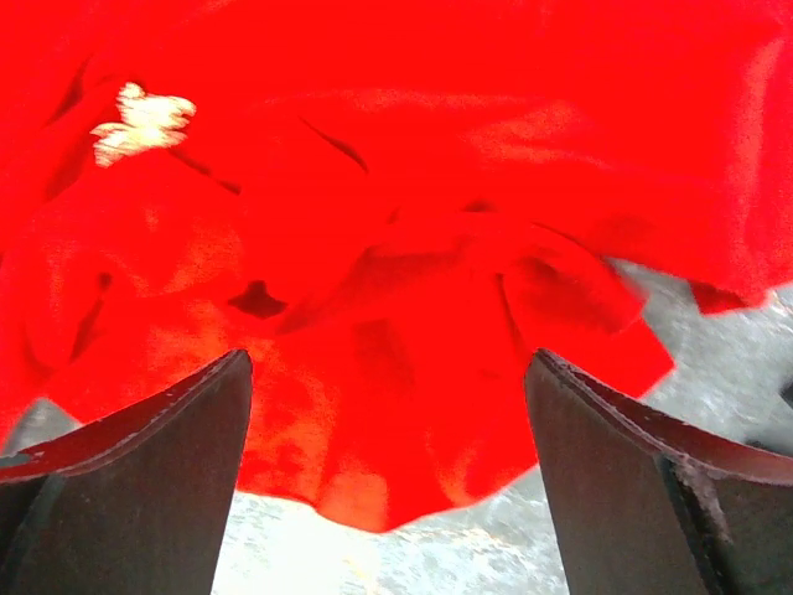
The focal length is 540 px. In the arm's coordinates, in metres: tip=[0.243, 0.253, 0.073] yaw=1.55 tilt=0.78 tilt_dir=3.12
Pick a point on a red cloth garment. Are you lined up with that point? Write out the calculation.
Red cloth garment: pixel (445, 149)
Going straight down, the gripper lands at: (388, 326)
Error right in the image ≈ 0.020 m
Error up in the image ≈ 0.065 m
Image right, in the arm's axes = (cos(yaw), sin(yaw)) = (cos(1.55), sin(1.55)) = (0.021, 1.000)
Image up, in the arm's axes = (-sin(yaw), cos(yaw)) = (-1.000, 0.021)
Move = error right × image right + error up × image up = 0.020 × (0.021, 1.000) + 0.065 × (-1.000, 0.021) = (-0.065, 0.021) m
Goal = tip + move = (0.243, 0.253) + (-0.065, 0.021) = (0.178, 0.274) m
Distance to move = √((-0.065)² + 0.021²) = 0.068 m
Lined up (within 0.02 m)? 0.068 ≥ 0.02, so no
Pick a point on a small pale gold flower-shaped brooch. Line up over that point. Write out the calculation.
Small pale gold flower-shaped brooch: pixel (157, 114)
Going straight down, the gripper lands at: (388, 326)
Error right in the image ≈ -0.086 m
Error up in the image ≈ 0.079 m
Image right, in the arm's axes = (cos(yaw), sin(yaw)) = (cos(1.55), sin(1.55)) = (0.021, 1.000)
Image up, in the arm's axes = (-sin(yaw), cos(yaw)) = (-1.000, 0.021)
Move = error right × image right + error up × image up = -0.086 × (0.021, 1.000) + 0.079 × (-1.000, 0.021) = (-0.081, -0.084) m
Goal = tip + move = (0.243, 0.253) + (-0.081, -0.084) = (0.162, 0.169) m
Distance to move = √((-0.081)² + (-0.084)²) = 0.117 m
Lined up before the move (within 0.02 m)? 0.117 ≥ 0.02, so no
